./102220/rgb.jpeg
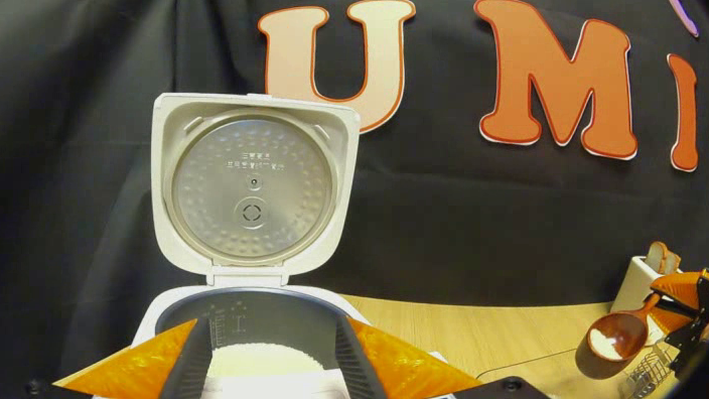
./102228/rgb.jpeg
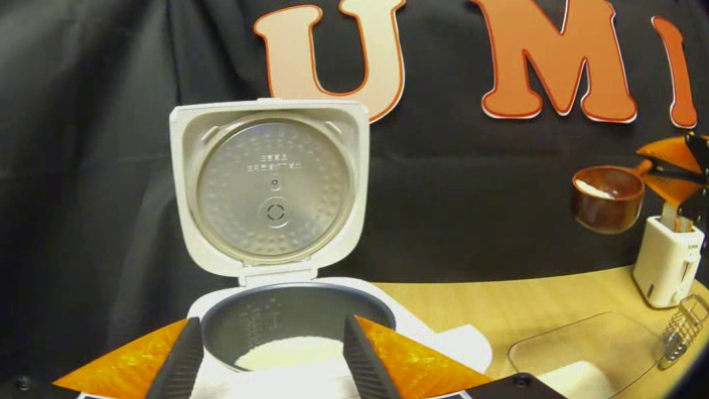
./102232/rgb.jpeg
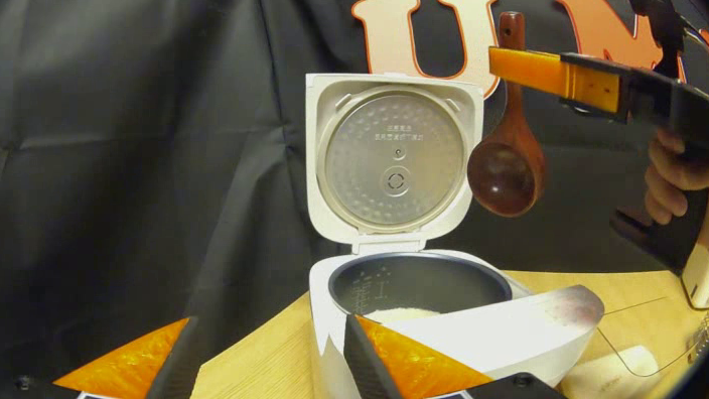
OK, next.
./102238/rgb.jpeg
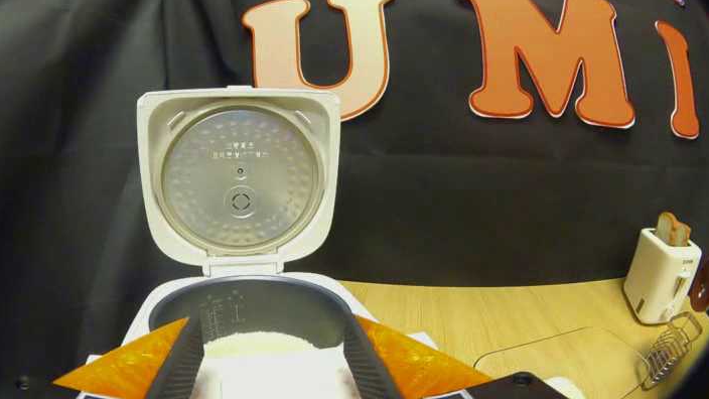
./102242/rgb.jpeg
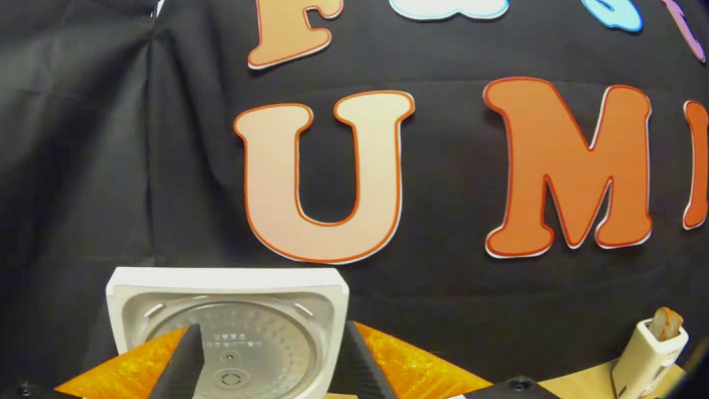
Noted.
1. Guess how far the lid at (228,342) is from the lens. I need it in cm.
The lid at (228,342) sits about 28.2 centimetres away.
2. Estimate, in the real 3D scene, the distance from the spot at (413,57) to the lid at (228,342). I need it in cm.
54.9 centimetres
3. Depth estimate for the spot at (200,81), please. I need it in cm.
68.4 centimetres.
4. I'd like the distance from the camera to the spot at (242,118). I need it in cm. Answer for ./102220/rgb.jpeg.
About 32.6 centimetres.
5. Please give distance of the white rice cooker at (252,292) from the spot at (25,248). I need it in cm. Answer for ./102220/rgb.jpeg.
Roughly 49.4 centimetres in a straight line.
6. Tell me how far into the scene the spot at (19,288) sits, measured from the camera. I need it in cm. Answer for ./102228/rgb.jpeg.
Roughly 33.5 centimetres.
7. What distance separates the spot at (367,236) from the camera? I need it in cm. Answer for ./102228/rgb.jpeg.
Looks like 69.4 centimetres.
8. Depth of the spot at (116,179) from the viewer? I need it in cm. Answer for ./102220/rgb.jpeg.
Looks like 58.2 centimetres.
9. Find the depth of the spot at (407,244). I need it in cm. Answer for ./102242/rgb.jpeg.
About 51.5 centimetres from the camera.
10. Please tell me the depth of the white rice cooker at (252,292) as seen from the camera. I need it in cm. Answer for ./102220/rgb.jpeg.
37.7 centimetres or so.
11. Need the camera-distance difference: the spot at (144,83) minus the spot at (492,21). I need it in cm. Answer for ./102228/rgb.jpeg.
by 17.5 centimetres
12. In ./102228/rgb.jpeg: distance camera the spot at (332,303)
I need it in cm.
It's roughly 40.5 centimetres from the lens.
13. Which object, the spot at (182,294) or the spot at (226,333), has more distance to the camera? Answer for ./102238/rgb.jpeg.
The spot at (226,333) is deeper.
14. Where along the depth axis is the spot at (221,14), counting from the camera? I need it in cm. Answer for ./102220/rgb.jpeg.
Depth: 68.2 centimetres.
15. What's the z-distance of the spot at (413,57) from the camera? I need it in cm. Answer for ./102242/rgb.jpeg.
50.8 centimetres from the camera.
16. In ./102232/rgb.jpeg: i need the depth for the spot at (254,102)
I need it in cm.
Estimated at 76.4 centimetres.
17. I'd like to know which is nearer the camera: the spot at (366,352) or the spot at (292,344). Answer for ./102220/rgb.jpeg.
Pretty sure it's the spot at (366,352).
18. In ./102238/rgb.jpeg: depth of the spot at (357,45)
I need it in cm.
I'd estimate 54.1 centimetres.
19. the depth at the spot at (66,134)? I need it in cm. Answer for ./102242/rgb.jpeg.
Estimated at 46.6 centimetres.
